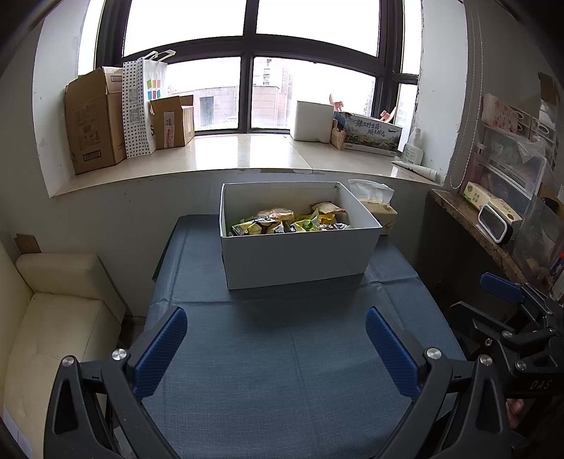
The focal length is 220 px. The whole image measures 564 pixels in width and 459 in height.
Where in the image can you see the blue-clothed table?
(282, 353)

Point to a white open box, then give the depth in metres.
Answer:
(300, 257), 0.367 metres

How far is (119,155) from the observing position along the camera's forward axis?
1.965 ft

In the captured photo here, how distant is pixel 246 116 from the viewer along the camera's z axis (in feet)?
2.97

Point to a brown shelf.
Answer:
(474, 230)

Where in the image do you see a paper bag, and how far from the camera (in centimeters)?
(140, 105), 53.9 centimeters

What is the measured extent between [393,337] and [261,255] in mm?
281

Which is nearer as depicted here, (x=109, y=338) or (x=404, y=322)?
(x=404, y=322)

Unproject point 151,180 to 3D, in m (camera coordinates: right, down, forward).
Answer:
(-0.342, -0.172, 0.495)

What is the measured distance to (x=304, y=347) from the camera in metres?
0.31

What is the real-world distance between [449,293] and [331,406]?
4.627 ft

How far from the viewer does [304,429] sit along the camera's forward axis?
0.20 meters

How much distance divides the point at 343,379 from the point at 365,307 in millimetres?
149

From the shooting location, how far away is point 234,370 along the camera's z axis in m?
0.27

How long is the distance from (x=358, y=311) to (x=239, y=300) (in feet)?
0.71

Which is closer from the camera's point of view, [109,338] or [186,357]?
[186,357]

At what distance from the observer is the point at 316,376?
269 millimetres

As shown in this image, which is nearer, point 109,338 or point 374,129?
point 109,338

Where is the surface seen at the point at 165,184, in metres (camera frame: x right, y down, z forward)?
(-0.302, -0.163, 0.510)

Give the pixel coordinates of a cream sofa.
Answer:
(53,317)

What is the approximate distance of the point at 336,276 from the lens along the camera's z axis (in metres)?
0.42

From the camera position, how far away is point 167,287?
14.74 inches
